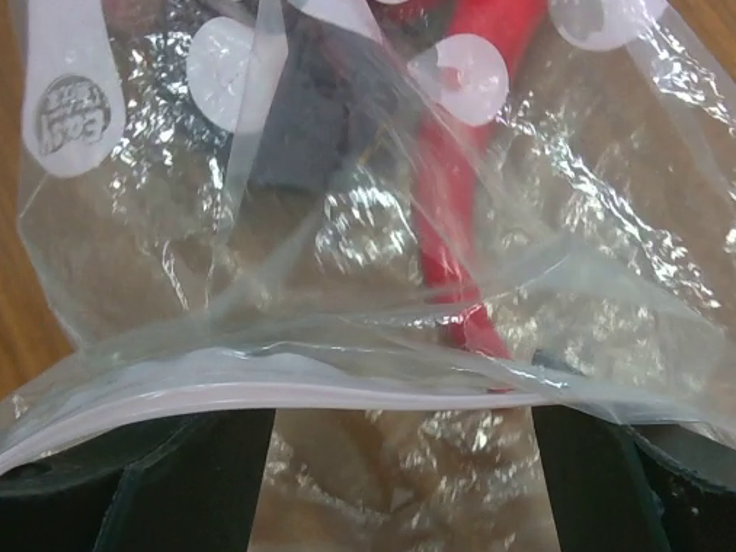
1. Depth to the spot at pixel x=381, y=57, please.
The spot at pixel x=381, y=57 has a depth from the camera of 7.6 inches.
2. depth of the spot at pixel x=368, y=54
The camera is separated from the spot at pixel x=368, y=54 by 7.6 inches.
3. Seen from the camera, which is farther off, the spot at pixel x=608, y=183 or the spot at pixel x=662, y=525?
Depth comparison of the spot at pixel x=608, y=183 and the spot at pixel x=662, y=525: the farther is the spot at pixel x=608, y=183.
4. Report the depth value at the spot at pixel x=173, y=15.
The distance between the lens and the spot at pixel x=173, y=15 is 7.7 inches.
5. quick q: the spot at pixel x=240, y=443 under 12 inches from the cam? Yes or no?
yes
